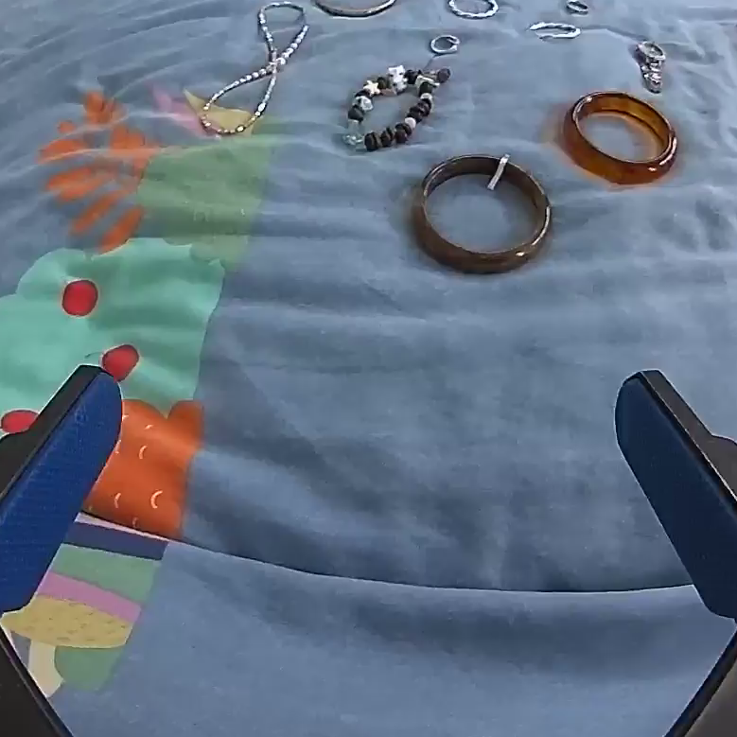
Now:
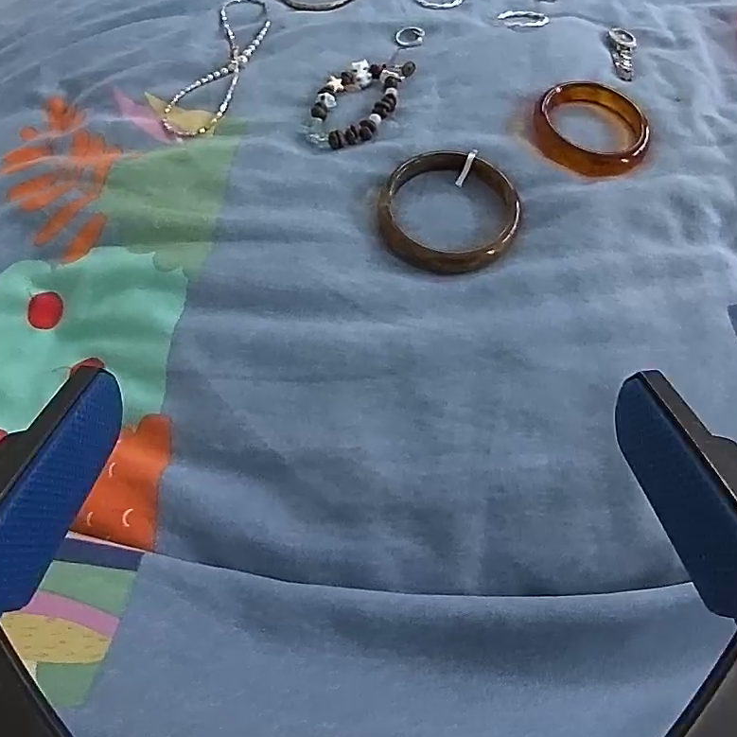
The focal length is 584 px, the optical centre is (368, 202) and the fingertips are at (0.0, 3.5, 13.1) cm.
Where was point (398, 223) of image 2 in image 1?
[432, 223]
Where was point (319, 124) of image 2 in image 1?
[355, 126]
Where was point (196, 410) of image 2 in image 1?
[229, 397]
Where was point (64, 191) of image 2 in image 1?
[103, 183]
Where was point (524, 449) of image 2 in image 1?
[551, 443]
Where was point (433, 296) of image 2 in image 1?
[466, 294]
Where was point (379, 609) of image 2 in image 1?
[402, 603]
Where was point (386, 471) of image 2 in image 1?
[415, 461]
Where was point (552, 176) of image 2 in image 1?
[583, 182]
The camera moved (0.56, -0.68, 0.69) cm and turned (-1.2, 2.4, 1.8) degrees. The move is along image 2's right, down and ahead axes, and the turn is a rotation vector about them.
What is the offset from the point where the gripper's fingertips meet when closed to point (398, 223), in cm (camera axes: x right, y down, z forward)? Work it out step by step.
In image 1: (432, 223)
Lens distortion: small
Corrected for the turn = (432, 223) rotated by (1.2, -2.4, -1.8) degrees = (408, 209)
Disparity in y = 209 - 223 = -14 px
Pixels from centre = 209 - 202 = 7 px
Depth = (focal length * move down - pixels from centre * move ahead) / disparity = (584 * (-0.68) - 7 * 0.69) / (-14) = (-397.12 - 4.83) / (-14) = -401.95 / (-14) = 28.7 cm
Right of the camera = (x - centre x) * depth / focal length = (398 - 368) * 28.7 / 584 = 1.5 cm
Down from the camera = (y - centre y) * depth / focal length = (223 - 202) * 28.7 / 584 = 1.0 cm
Offset = (right, down, depth) - fingertips = (1.5, 1.0, 28.7) - (0.0, 3.5, 13.1) = (1.5, -2.5, 15.6) cm
Between the fingers? no
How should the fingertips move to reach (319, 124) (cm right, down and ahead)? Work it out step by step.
In image 1: (355, 126)
Lens distortion: small
Corrected for the turn = (355, 126) rotated by (1.2, -2.4, -1.8) degrees = (328, 114)
Disparity in y = 114 - 124 = -10 px
Pixels from centre = 114 - 202 = -88 px
Depth = (focal length * move down - pixels from centre * move ahead) / disparity = (584 * (-0.68) - (-88) * 0.69) / (-10) = (-397.12 - (-60.72)) / (-10) = -336.4 / (-10) = 33.6 cm
Right of the camera = (x - centre x) * depth / focal length = (319 - 368) * 33.6 / 584 = -2.8 cm
Down from the camera = (y - centre y) * depth / focal length = (124 - 202) * 33.6 / 584 = -4.5 cm
Offset = (right, down, depth) - fingertips = (-2.8, -4.5, 33.6) - (0.0, 3.5, 13.1) = (-2.8, -8.0, 20.5) cm
Between the fingers? no
